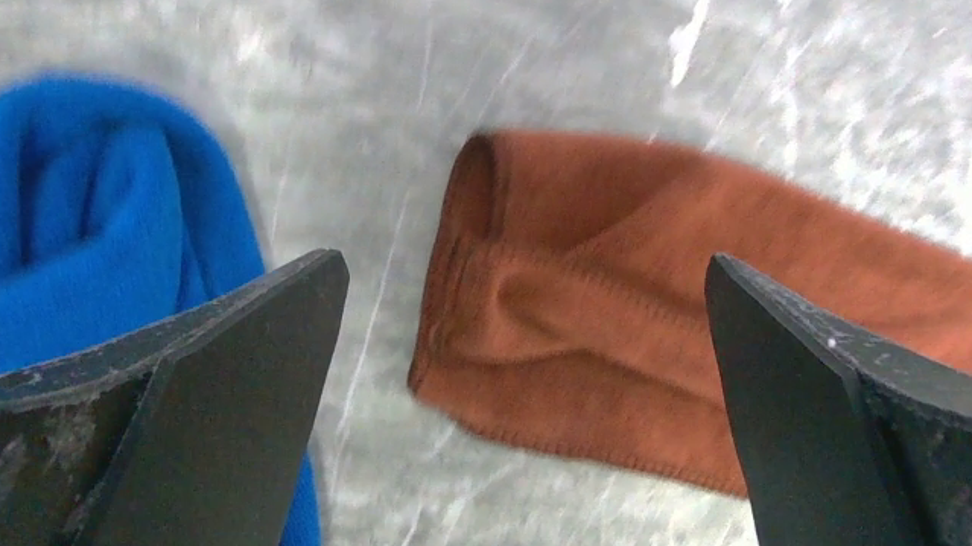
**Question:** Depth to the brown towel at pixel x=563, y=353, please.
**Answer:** around 25.4 cm

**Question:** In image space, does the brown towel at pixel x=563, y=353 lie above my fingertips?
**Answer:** nope

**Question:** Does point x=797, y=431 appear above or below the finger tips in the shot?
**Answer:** below

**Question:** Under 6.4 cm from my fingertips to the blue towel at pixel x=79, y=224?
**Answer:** nope

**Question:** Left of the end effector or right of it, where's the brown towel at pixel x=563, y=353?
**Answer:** right

